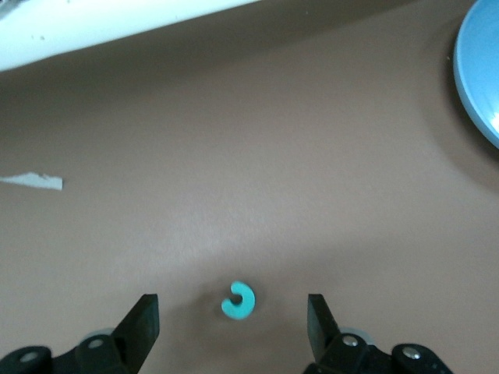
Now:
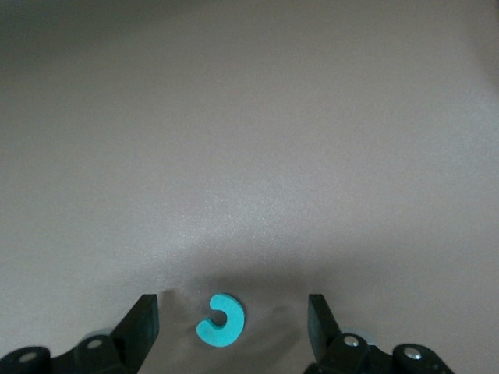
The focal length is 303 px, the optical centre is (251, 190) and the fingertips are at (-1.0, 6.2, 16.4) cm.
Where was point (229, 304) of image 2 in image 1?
[243, 288]
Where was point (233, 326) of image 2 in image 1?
[247, 305]
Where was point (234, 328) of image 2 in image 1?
[248, 306]
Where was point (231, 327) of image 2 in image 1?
[246, 305]
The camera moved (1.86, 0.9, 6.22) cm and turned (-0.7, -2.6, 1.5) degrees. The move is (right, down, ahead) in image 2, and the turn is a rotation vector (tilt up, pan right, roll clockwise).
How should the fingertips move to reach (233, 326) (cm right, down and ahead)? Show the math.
Same point in image 1: (247, 305)
Lens distortion: small
With the camera's turn undone = (247, 305) rotated by (0.7, 2.6, -1.5) degrees = (264, 301)
Shift in x = 264 - 233 = 31 px
Pixels from centre = 264 - 251 = 13 px
Depth = (focal length * move right - pixels from centre * move ahead) / shift = (303 * 1.86 - 13 * 6.22) / 31 = (563.58 - 80.86) / 31 = 482.72 / 31 = 15.6 cm
Right of the camera = (x - centre x) * depth / focal length = (233 - 251) * 15.6 / 303 = -0.9 cm
Down from the camera = (y - centre y) * depth / focal length = (326 - 190) * 15.6 / 303 = 7.0 cm
From the fingertips = (right, down, depth) - fingertips = (-0.9, 7.0, 15.6) - (-1.0, 6.2, 16.4) = (0.1, 0.8, -0.8) cm
Between the fingers? yes
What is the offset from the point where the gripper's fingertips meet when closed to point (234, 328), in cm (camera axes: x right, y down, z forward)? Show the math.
Same point in image 1: (248, 306)
Lens distortion: small
With the camera's turn undone = (248, 306) rotated by (0.7, 2.6, -1.5) degrees = (265, 302)
Shift in x = 265 - 234 = 31 px
Pixels from centre = 265 - 251 = 14 px
Depth = (focal length * move right - pixels from centre * move ahead) / shift = (303 * 1.86 - 14 * 6.22) / 31 = (563.58 - 87.08) / 31 = 476.5 / 31 = 15.4 cm
Right of the camera = (x - centre x) * depth / focal length = (234 - 251) * 15.4 / 303 = -0.9 cm
Down from the camera = (y - centre y) * depth / focal length = (328 - 190) * 15.4 / 303 = 7.0 cm
From the fingertips = (right, down, depth) - fingertips = (-0.9, 7.0, 15.4) - (-1.0, 6.2, 16.4) = (0.1, 0.8, -1.0) cm
Between the fingers? yes
